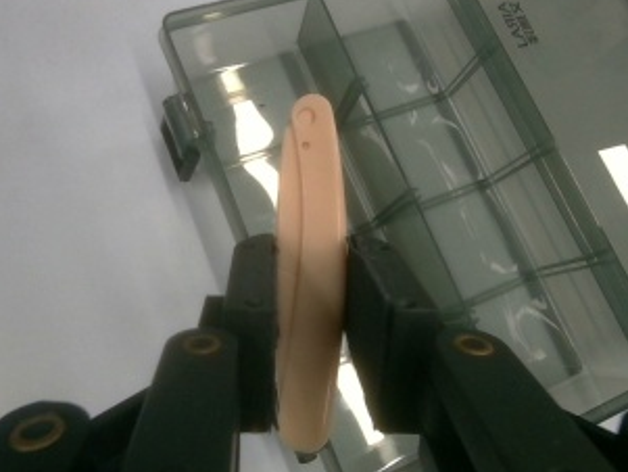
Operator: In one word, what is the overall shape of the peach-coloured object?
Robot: Elongated
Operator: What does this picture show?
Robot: A dark robotic gripper holds a slim peach-coloured object above a clear plastic box with compartments on a white surface.
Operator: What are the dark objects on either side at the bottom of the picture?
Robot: Gripper fingers
Operator: Would you say the point at (311, 199) lies more than 7 inches from where the camera is? Return a boolean.
Robot: False
Operator: Point (268, 358) and point (435, 274): which one is nearer to the camera?
Robot: Point (268, 358).
Operator: From the camera, how far is the divided box at (497, 166)?
Robot: About 8.7 inches.
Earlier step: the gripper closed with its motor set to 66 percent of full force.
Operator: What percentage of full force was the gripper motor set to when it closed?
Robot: 66 percent
